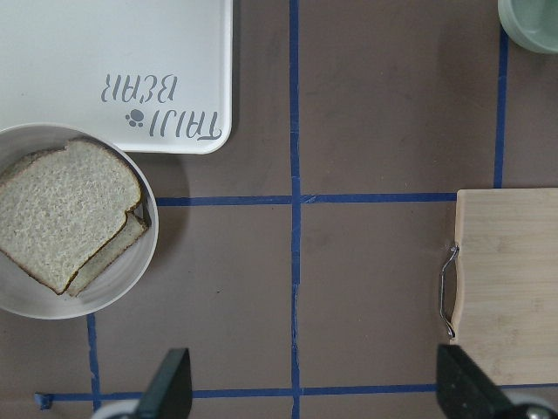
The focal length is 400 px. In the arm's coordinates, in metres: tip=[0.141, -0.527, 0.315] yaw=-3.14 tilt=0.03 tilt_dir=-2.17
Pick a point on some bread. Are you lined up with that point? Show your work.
Bread: at (64, 205)
Where the gripper would land: (287, 241)
Error right in the image ~ -0.228 m
Error up in the image ~ 0.049 m
Image right, in the arm's axes = (cos(yaw), sin(yaw)) = (cos(-3.14), sin(-3.14)) = (-1.000, -0.002)
Image up, in the arm's axes = (-sin(yaw), cos(yaw)) = (0.002, -1.000)
Move = error right * image right + error up * image up = -0.228 * (-1.000, -0.002) + 0.049 * (0.002, -1.000) = (0.228, -0.049) m
Goal = tip + move = (0.141, -0.527) + (0.228, -0.049) = (0.369, -0.576) m
Length of the move = sqrt(0.228**2 + (-0.049)**2) = 0.233 m
Lined up (within 0.02 m)? 0.233 >= 0.02, so no
